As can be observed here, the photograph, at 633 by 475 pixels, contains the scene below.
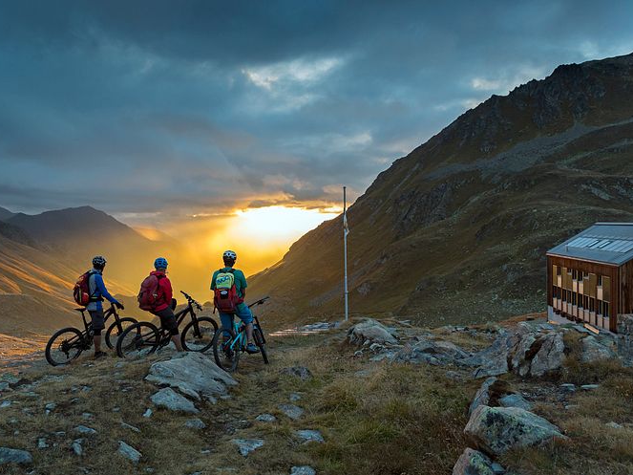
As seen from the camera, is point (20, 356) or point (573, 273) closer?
point (20, 356)

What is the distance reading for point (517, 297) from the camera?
50.5 m

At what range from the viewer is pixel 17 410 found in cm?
805

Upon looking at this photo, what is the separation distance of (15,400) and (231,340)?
5.54 meters

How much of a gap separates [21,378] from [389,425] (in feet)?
33.4

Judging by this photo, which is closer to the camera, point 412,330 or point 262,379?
point 262,379

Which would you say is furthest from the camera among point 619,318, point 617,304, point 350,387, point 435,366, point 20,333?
point 20,333

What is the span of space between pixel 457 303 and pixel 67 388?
50.7 m

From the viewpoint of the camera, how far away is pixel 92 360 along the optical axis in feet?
46.8

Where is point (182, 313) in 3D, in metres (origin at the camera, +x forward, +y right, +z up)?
(15.20, -4.78, -2.74)

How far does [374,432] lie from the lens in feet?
28.0

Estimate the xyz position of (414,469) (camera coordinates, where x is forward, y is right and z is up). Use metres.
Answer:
(7.18, 1.65, -3.91)

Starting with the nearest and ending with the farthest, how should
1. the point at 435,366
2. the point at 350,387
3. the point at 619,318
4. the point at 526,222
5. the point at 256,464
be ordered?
the point at 256,464
the point at 350,387
the point at 435,366
the point at 619,318
the point at 526,222

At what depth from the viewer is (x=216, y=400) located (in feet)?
34.0

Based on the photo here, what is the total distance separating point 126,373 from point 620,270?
2785 centimetres

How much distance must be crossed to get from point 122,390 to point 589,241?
34518mm

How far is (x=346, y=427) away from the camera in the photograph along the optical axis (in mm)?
9113

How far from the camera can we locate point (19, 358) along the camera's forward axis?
57.7ft

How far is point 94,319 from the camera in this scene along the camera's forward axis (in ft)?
45.4

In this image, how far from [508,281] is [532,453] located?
53.2 metres

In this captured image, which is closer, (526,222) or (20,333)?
(20,333)

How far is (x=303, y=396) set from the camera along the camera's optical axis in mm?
11519

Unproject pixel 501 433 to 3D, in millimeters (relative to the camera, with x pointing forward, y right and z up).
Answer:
(6843, 2962, -3134)
